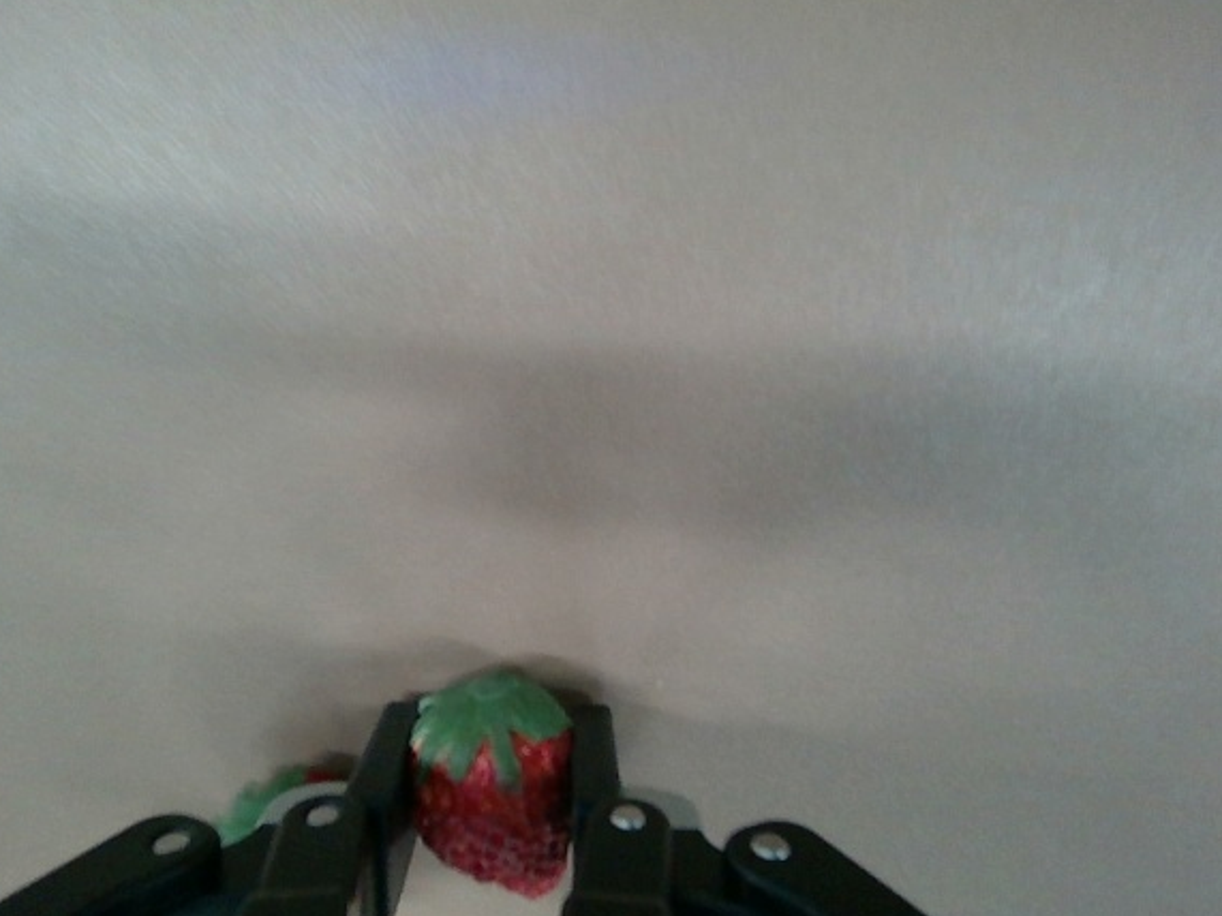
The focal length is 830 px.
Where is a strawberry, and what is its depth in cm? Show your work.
Position in the image: (491, 737)
Edges: (491, 675), (491, 880)
Apparent size = 880 − 675 = 205 px
Physical size ≈ 3.4 cm
Distance = focal length × physical size ÷ apparent size = 830 × 3.4 ÷ 205 = 13.8 cm
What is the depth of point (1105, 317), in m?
0.140
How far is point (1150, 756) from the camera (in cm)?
15.6
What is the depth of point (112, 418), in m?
0.150
